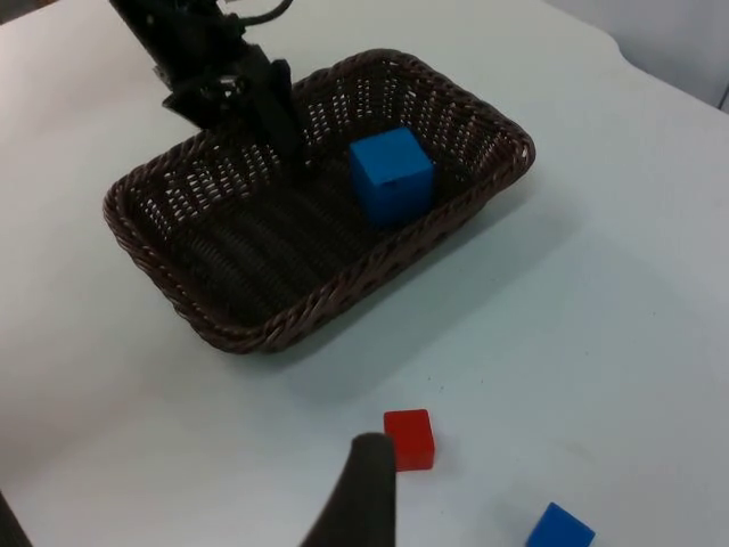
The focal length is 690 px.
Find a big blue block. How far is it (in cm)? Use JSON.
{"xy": [391, 168], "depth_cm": 52.1}
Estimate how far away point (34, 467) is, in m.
0.452
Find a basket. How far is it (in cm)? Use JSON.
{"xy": [259, 247], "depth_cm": 55.5}
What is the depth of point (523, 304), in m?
0.520
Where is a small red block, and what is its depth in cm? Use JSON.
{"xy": [406, 426], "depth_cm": 42.8}
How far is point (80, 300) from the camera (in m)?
0.534
